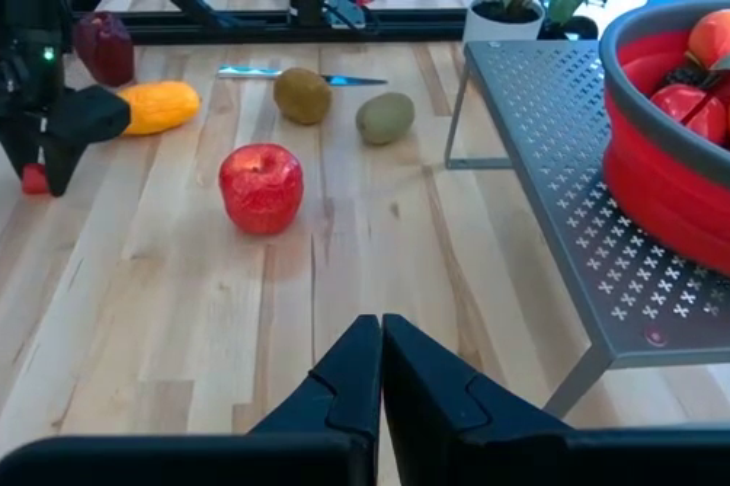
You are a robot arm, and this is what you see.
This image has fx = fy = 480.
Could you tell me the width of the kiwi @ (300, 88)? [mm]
approx. 72mm

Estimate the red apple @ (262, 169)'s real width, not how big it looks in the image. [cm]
approx. 7.0cm

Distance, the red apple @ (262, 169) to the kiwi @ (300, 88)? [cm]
approx. 17.6cm

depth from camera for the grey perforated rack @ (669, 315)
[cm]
approx. 23.1cm

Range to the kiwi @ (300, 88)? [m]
approx. 0.537m

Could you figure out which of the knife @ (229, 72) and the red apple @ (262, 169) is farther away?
the knife

